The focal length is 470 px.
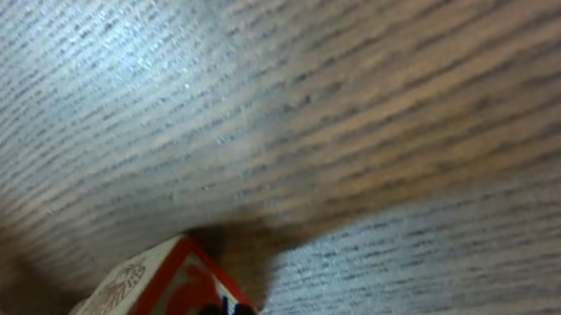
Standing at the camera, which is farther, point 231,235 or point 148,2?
point 231,235

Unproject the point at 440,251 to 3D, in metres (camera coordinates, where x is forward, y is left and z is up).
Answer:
(0.089, -0.029, -0.017)

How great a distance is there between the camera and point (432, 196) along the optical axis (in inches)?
3.28

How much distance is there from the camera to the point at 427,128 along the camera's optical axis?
78 millimetres

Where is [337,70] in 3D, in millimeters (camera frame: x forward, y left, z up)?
(77, -9, 14)

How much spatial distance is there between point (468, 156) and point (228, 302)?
0.06 m

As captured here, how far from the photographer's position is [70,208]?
0.12m

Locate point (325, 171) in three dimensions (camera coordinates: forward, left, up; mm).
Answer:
(87, -8, -2)

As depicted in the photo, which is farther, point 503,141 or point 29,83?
point 29,83

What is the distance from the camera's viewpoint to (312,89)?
7.9 cm

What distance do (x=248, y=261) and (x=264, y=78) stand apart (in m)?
0.04

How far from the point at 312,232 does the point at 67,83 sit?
0.199 feet

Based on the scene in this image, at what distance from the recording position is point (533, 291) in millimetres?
88

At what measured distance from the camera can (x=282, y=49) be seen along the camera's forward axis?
78 mm

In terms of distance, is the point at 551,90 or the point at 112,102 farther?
the point at 112,102

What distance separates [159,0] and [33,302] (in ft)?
0.41

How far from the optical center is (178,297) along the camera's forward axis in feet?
0.32

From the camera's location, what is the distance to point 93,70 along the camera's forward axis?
0.300 ft

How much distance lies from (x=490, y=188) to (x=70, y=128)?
0.09m

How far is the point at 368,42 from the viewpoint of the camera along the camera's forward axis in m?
0.07

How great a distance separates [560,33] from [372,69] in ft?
0.08
